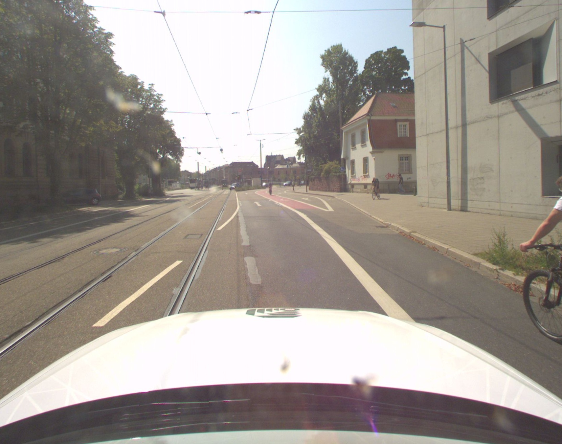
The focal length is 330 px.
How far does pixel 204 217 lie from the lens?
14457 mm

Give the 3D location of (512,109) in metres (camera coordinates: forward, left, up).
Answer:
(11.92, -8.42, 4.07)

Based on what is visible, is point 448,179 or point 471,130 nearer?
point 471,130

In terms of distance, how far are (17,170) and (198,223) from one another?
76.8 feet

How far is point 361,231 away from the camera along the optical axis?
1075 centimetres

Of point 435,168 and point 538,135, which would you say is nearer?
point 538,135

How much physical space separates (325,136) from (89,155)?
33.0 metres

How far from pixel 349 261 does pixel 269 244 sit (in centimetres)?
225

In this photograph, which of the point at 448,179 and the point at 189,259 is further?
the point at 448,179

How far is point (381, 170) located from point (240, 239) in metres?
27.3

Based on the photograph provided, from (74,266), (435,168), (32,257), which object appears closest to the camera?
(74,266)

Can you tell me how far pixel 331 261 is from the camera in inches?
266

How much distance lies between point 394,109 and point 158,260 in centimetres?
3308

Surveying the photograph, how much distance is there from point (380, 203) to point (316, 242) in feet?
47.7

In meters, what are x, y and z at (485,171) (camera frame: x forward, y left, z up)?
(13.55, -8.30, 2.07)

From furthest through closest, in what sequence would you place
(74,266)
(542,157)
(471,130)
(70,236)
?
(471,130), (542,157), (70,236), (74,266)

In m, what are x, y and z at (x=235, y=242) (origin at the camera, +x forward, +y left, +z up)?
(8.30, 1.15, -0.48)

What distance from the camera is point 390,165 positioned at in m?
33.2

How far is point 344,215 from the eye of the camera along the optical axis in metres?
15.9

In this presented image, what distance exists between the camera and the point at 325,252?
24.2 ft

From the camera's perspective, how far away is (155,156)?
153 feet

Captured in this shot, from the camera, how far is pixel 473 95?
13737 mm

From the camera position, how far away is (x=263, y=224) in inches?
462
